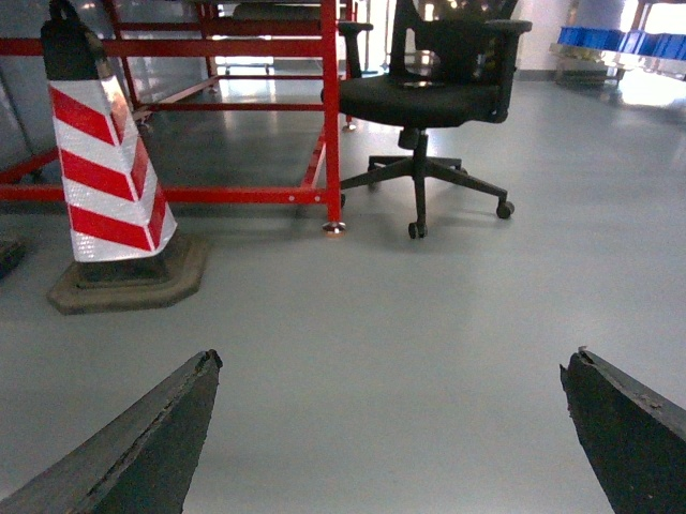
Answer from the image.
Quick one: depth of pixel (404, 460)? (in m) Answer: 0.732
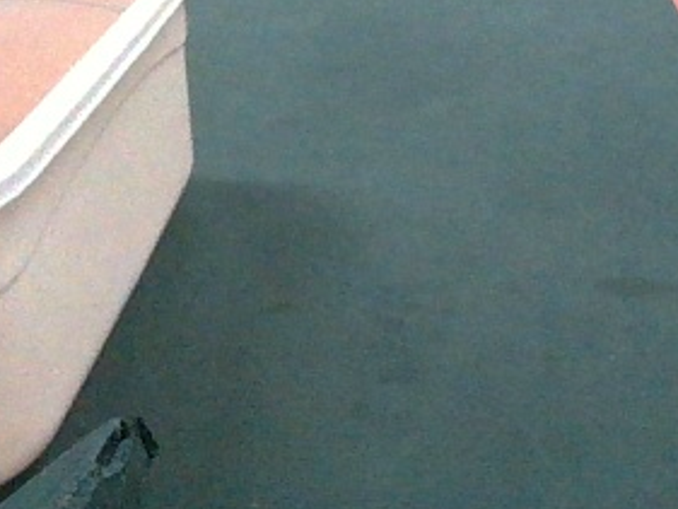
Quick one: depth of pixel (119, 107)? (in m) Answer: 0.430
